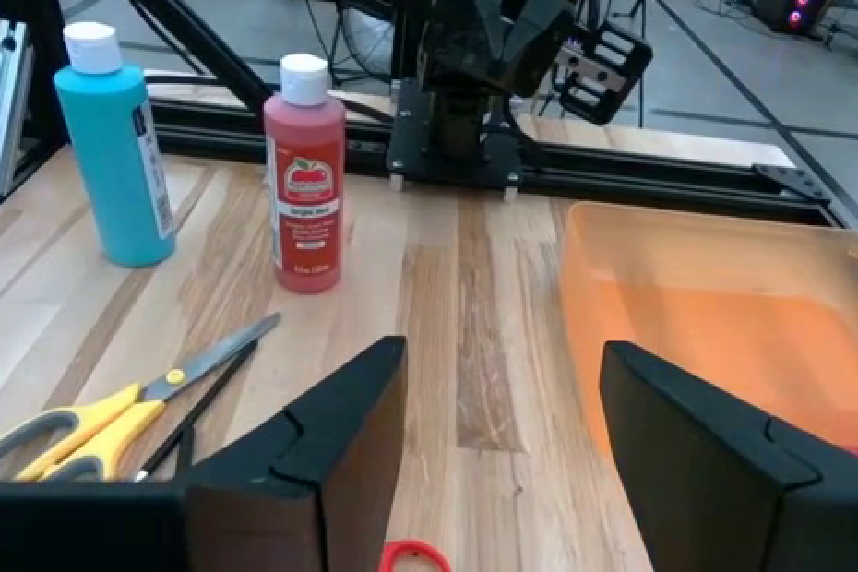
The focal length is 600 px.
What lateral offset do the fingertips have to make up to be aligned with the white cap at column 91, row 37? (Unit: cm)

22.0 centimeters to the left

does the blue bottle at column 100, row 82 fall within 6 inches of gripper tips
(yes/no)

No

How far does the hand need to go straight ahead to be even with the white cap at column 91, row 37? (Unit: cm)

27.1 centimeters

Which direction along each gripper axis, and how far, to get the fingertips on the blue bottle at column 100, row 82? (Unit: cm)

22.2 centimeters to the left, 3.2 centimeters up, 27.4 centimeters forward

